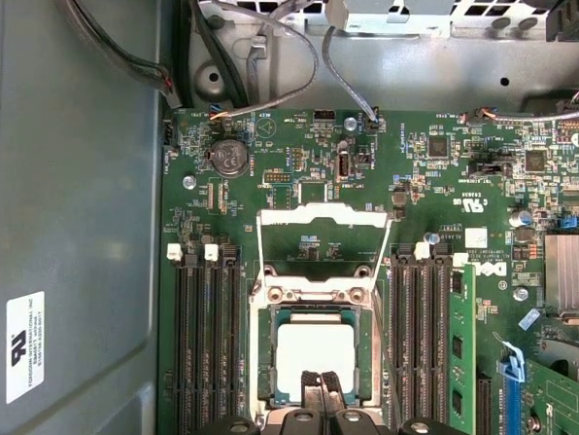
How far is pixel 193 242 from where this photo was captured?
0.741 feet

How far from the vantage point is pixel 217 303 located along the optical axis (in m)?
0.220

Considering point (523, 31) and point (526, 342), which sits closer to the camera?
point (526, 342)

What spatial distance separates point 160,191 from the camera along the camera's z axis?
228 millimetres

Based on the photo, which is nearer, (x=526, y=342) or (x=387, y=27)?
(x=387, y=27)

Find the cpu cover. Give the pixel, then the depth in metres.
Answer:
(323,215), 0.172 metres

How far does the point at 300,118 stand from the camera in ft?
0.753

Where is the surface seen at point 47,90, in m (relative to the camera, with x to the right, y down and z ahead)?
(-0.080, -0.042, 0.128)

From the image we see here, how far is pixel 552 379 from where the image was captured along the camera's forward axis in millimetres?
181

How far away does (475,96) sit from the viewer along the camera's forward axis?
0.242m

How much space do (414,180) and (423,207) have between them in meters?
0.017

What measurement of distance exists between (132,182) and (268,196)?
7.4 cm

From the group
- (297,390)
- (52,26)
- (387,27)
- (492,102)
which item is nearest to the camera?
(52,26)

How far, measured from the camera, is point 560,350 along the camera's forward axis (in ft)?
0.598

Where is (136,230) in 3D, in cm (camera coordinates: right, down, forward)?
(-7.9, 0.7, 20.1)

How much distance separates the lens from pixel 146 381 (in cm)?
21.0

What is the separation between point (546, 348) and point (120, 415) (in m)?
0.221

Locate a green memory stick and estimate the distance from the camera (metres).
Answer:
(458,340), 0.203 metres

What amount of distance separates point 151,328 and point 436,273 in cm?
16.5
